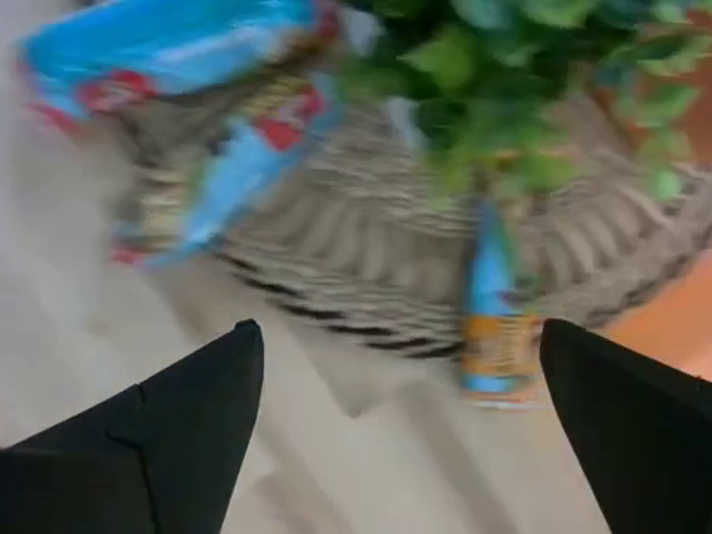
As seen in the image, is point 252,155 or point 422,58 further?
point 252,155

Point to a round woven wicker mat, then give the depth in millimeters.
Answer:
(341, 275), 239 millimeters

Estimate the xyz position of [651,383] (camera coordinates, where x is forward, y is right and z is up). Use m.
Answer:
(0.073, 0.046, -0.018)

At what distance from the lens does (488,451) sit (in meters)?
0.26

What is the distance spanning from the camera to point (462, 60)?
0.398 ft

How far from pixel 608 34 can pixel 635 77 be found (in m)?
0.01

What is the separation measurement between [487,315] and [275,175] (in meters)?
0.12

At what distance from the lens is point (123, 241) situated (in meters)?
0.21

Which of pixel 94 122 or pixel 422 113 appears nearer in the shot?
pixel 422 113

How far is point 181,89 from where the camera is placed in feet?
0.67

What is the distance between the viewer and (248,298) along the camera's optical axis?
236mm

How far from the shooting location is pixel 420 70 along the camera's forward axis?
0.13m

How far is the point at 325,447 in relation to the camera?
247 millimetres

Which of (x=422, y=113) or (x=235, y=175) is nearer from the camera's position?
(x=422, y=113)

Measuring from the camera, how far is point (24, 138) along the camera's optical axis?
21.8 centimetres

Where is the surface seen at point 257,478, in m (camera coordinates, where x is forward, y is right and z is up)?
(0.243, -0.049, -0.106)

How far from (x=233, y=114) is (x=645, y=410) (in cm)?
18.7

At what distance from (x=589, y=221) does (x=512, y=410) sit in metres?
0.11
